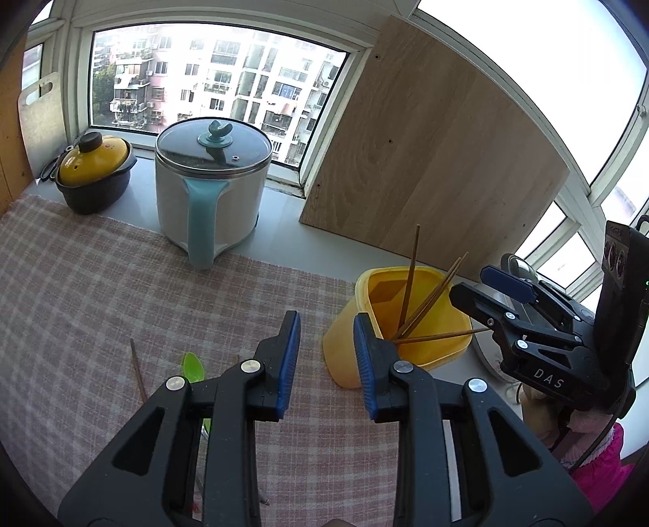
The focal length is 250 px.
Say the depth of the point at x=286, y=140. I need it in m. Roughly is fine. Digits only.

0.50

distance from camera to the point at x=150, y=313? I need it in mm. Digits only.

259

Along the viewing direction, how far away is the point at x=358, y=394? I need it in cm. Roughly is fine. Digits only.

30

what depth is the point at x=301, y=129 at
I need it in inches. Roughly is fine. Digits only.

19

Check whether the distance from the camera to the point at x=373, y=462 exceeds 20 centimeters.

Yep

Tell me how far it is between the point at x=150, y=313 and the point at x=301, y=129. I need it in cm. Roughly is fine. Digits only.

44

